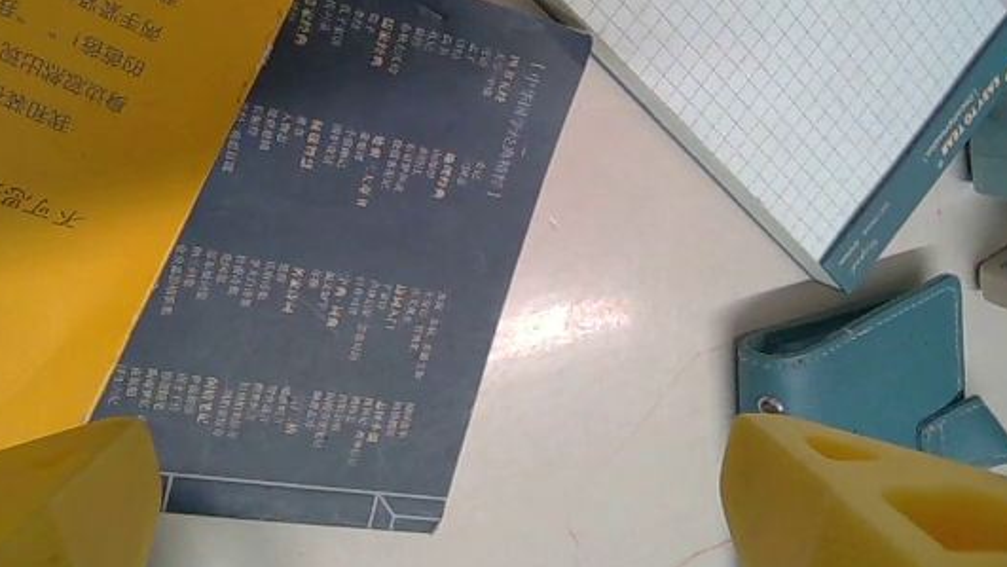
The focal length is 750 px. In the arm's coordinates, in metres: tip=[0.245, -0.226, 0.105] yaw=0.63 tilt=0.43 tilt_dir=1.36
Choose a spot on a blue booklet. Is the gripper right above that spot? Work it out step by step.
Blue booklet: pixel (302, 366)
Going straight down, the gripper lands at: (324, 280)
Gap right in the image ≈ -0.006 m
Gap up in the image ≈ -0.020 m
Image right, in the arm's axes = (cos(yaw), sin(yaw)) = (cos(0.63), sin(0.63)) = (0.808, 0.589)
Image up, in the arm's axes = (-sin(yaw), cos(yaw)) = (-0.589, 0.808)
Move = gap right × image right + gap up × image up = -0.006 × (0.808, 0.589) + (-0.020) × (-0.589, 0.808) = (0.007, -0.020) m
Goal = tip + move = (0.245, -0.226) + (0.007, -0.020) = (0.252, -0.246) m
Distance to move = √(0.007² + (-0.020)²) = 0.021 m
Lined up (within 0.02 m)? 0.021 ≥ 0.02, so no
